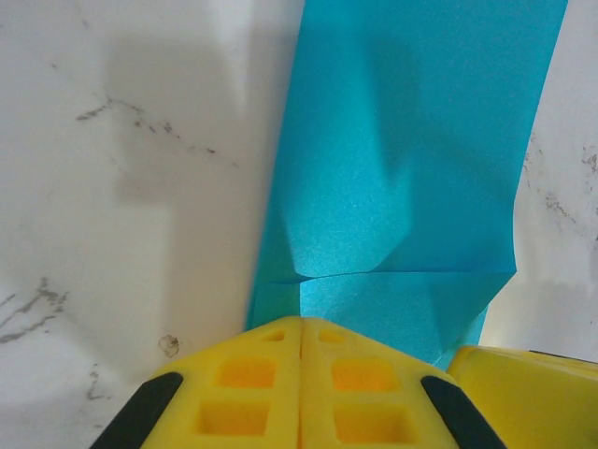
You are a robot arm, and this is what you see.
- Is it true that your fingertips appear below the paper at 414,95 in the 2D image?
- yes
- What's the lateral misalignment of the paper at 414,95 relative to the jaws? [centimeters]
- right: 2.9 centimeters
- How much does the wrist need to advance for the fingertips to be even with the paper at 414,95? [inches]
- 1.2 inches
